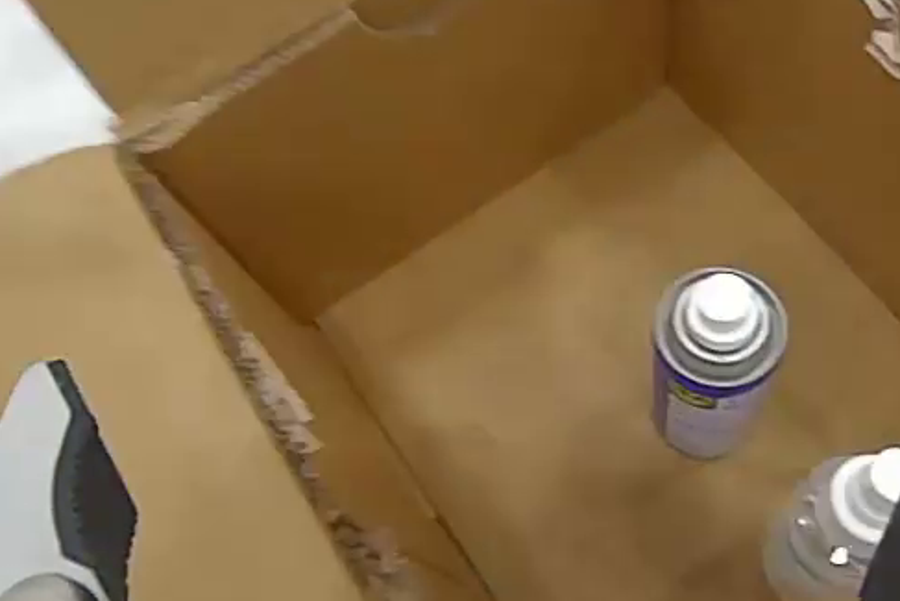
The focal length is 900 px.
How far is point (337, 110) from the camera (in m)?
0.341
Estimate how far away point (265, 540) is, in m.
0.226
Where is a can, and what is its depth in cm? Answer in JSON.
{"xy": [717, 365], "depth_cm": 29.5}
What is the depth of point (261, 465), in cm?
23.5
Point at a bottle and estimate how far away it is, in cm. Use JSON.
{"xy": [834, 529], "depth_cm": 27.3}
